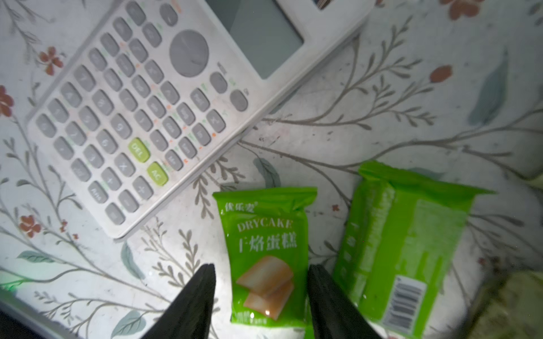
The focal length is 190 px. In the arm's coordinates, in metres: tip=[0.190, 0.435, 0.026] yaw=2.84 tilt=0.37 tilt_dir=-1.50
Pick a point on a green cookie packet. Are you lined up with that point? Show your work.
Green cookie packet: pixel (266, 249)
Where the gripper would land: (264, 274)
Error right in the image: about 0.001 m
Error up in the image: about 0.014 m
Image right, in the arm's axes = (cos(yaw), sin(yaw)) = (cos(2.84), sin(2.84)) = (-0.955, 0.297)
Image up, in the arm's axes = (-sin(yaw), cos(yaw)) = (-0.297, -0.955)
Move = error right * image right + error up * image up = 0.001 * (-0.955, 0.297) + 0.014 * (-0.297, -0.955) = (-0.005, -0.013) m
Goal = tip + move = (0.190, 0.435) + (-0.005, -0.013) = (0.185, 0.422) m
Length of the move = sqrt((-0.005)^2 + (-0.013)^2) = 0.014 m
Lined up (within 0.02 m)? 0.014 < 0.02, so yes
